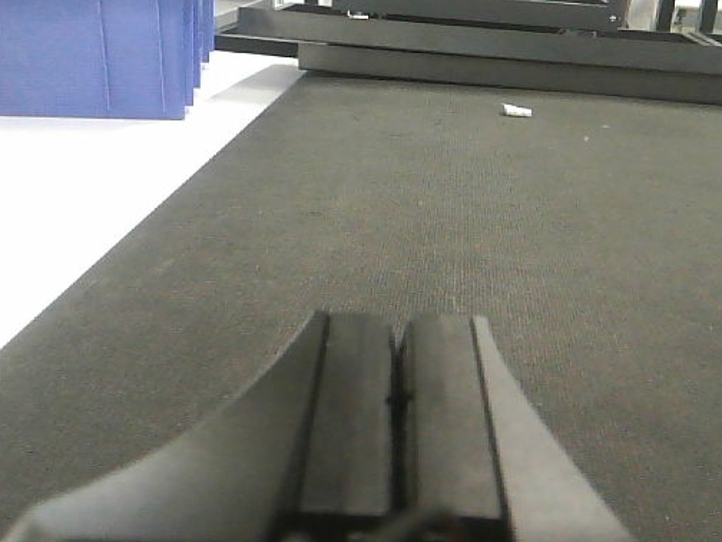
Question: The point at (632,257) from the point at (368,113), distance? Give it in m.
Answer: 0.414

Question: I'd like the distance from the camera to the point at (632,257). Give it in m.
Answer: 0.498

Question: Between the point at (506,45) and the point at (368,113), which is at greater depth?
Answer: point at (506,45)

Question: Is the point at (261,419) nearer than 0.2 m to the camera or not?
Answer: Yep

